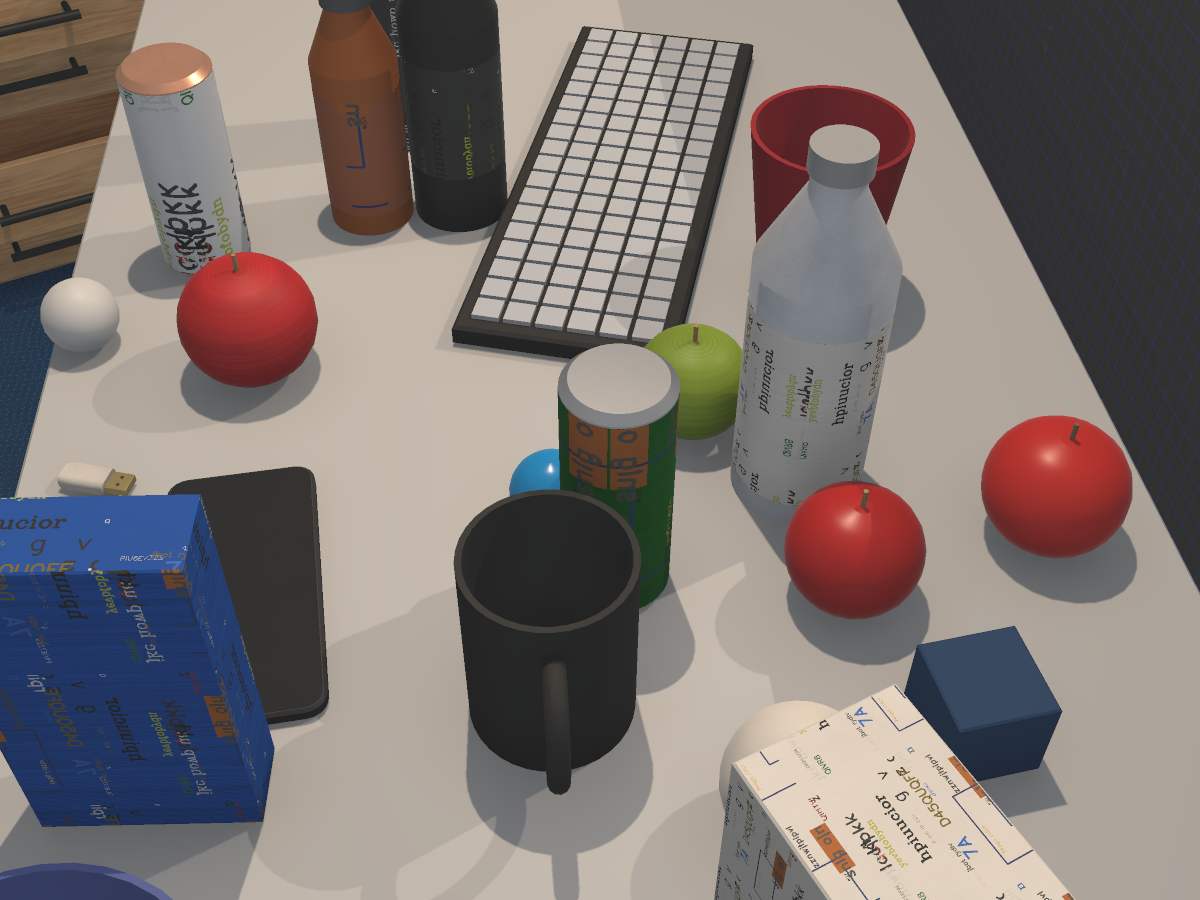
Guess how far the block seen at (985, 701) is from the lens.
=> 59.4 cm
Camera-to-mug seen at (549, 585) range?
=> 64.6 cm
How far back from the lens is the box seen at (125, 666)?
=> 52.1 cm
Please determine how far apart the box seen at (125, 666) and the plug seen at (95, 479) are.
=> 23.7 cm
